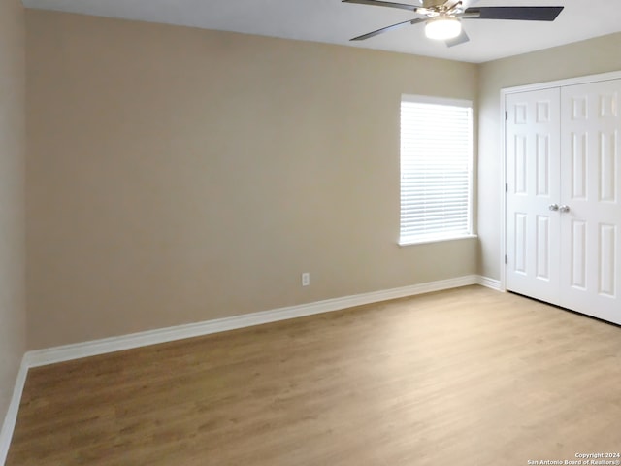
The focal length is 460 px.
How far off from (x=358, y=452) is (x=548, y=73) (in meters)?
4.00

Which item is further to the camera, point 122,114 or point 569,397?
point 122,114

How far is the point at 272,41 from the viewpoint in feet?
13.2

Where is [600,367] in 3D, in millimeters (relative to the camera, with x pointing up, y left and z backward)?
(-940, -2026, -3225)

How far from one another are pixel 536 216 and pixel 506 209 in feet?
1.19

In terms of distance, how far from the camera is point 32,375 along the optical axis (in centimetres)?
321

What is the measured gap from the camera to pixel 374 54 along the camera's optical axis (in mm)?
4574

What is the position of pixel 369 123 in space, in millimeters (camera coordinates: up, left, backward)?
(1094, -588, -4621)

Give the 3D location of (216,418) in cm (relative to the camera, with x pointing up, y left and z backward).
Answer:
(-106, 54, -264)

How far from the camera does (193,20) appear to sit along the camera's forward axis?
355cm

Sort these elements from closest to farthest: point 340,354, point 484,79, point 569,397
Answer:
point 569,397, point 340,354, point 484,79

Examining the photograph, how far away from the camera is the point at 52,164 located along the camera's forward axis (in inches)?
131

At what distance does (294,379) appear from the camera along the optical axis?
3.11 meters

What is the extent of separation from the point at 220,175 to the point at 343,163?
1.24m

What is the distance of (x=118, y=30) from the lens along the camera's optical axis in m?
3.47

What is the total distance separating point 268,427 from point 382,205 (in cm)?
281

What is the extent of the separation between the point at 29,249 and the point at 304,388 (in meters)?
2.19

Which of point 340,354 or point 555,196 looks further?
point 555,196

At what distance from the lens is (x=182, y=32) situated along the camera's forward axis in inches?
145

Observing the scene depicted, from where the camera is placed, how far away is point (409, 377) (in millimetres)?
3119

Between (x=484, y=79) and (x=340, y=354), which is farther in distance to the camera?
(x=484, y=79)

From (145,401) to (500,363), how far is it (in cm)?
243

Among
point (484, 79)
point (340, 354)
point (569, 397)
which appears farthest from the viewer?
point (484, 79)
